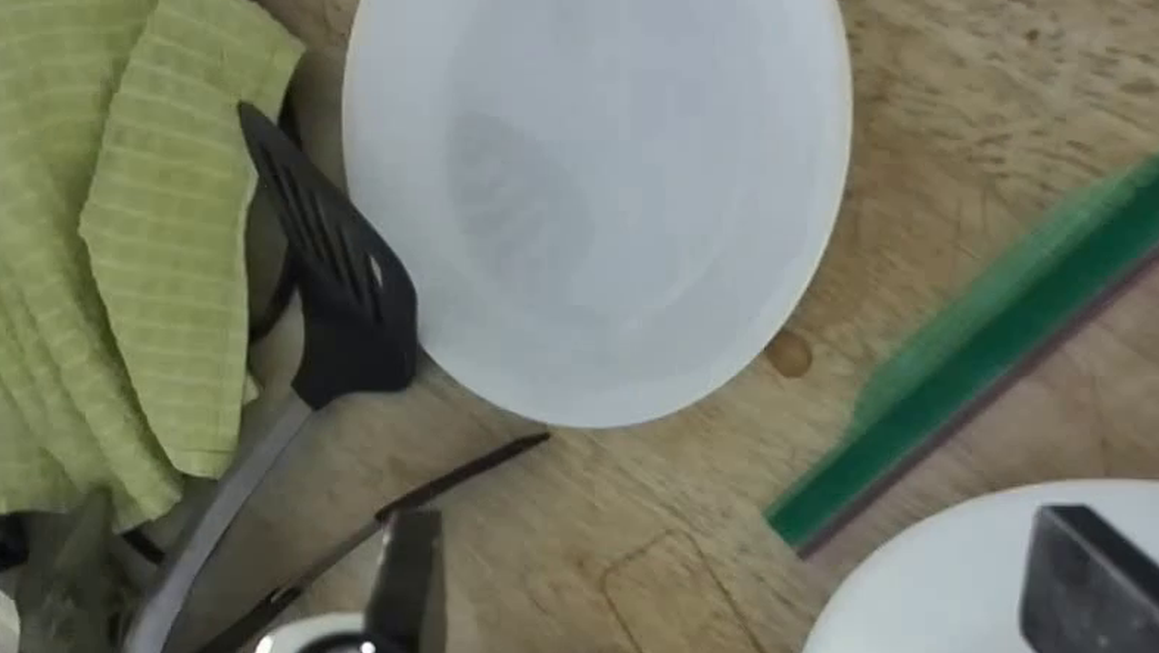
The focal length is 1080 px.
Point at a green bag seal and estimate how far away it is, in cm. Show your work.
Location: (1064, 302)
Edges: (1015, 243), (1083, 325)
Span in pixels = sqrt((1083 - 1015)^2 + (325 - 243)^2) = 107 px
Real span: about 2.4 cm
Depth = focal length * real span / span in pixels = 1080 * 2.4 / 107 = 24.2 cm
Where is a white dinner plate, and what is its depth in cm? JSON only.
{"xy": [937, 649], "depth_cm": 27.7}
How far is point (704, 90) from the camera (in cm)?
29.0
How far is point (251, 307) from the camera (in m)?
0.417
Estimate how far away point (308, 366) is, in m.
0.401
